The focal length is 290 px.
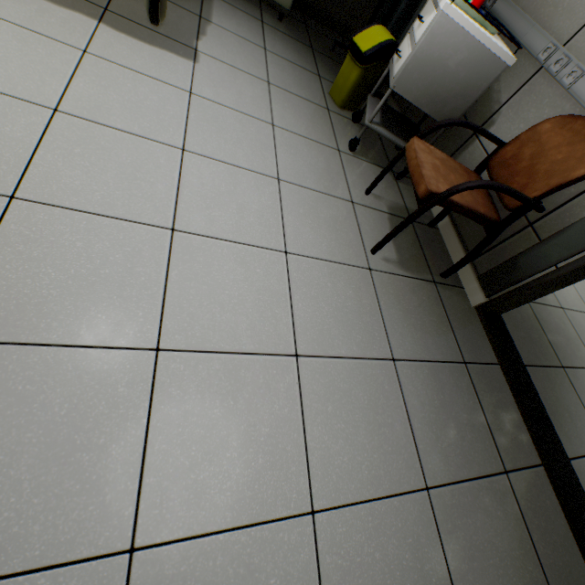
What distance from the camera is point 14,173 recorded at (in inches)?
40.0

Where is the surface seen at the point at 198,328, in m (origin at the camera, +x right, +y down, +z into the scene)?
(-0.33, 0.13, 1.03)

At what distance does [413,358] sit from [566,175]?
1.05m

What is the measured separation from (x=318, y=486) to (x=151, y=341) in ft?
2.37

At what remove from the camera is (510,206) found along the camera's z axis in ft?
4.76

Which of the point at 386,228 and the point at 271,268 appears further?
the point at 386,228

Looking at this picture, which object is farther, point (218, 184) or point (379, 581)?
point (218, 184)

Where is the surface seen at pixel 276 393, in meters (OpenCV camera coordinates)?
(-0.06, 0.36, 1.04)

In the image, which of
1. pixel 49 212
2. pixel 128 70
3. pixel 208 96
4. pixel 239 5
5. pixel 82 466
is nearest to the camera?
pixel 82 466

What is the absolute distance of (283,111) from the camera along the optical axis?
1998 mm

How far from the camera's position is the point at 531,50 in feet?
5.57

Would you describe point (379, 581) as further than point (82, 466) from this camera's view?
Yes

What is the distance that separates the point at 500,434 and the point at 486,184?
3.87 feet

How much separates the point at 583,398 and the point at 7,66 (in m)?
3.54

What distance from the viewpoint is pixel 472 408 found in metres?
1.43

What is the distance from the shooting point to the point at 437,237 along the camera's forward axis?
2.09 m

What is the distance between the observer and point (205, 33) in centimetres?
205

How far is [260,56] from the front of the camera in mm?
2248

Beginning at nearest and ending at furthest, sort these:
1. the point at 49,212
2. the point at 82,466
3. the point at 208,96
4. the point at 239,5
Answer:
1. the point at 82,466
2. the point at 49,212
3. the point at 208,96
4. the point at 239,5

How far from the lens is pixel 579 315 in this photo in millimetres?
2500

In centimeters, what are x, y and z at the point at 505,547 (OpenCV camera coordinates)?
(83, 100, 114)

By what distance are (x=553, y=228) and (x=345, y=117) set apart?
1.66 metres

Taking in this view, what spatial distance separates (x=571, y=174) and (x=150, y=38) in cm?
234
